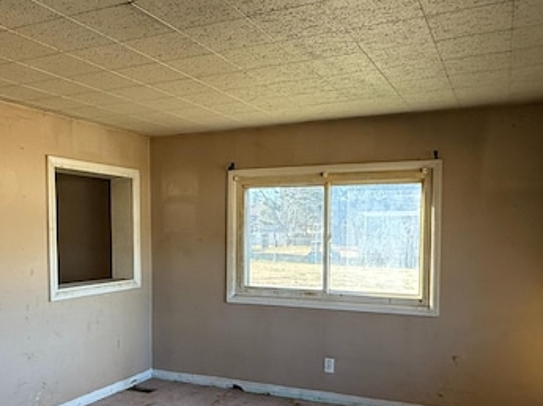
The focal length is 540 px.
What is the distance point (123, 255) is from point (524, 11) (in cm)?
394

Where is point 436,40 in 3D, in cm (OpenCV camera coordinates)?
(80, -78, 277)

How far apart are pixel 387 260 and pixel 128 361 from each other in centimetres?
260

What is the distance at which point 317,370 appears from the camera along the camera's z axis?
4626mm

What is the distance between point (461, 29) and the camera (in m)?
2.64

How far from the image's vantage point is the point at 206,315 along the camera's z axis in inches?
200

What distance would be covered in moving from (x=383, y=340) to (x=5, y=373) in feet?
9.69

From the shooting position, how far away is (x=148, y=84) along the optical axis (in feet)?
11.4

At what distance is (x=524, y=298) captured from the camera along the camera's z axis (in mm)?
4031

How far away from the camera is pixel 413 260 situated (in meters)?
4.43

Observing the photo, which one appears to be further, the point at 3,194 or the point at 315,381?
the point at 315,381

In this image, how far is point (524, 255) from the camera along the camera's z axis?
13.3 feet

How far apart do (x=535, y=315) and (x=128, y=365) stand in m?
3.55

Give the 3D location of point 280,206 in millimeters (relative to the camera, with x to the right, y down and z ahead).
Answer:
(80, 49, 4947)

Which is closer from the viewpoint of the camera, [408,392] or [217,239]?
[408,392]

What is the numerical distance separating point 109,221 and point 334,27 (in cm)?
355

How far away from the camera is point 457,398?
163 inches

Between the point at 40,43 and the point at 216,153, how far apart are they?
99.1 inches

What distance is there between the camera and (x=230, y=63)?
10.1 ft

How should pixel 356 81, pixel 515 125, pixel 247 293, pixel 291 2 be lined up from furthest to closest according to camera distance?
pixel 247 293 > pixel 515 125 > pixel 356 81 > pixel 291 2

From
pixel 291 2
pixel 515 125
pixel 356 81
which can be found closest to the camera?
pixel 291 2

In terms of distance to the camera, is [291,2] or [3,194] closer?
[291,2]

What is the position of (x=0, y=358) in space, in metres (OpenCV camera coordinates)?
(-1.96, 1.12, 3.71)
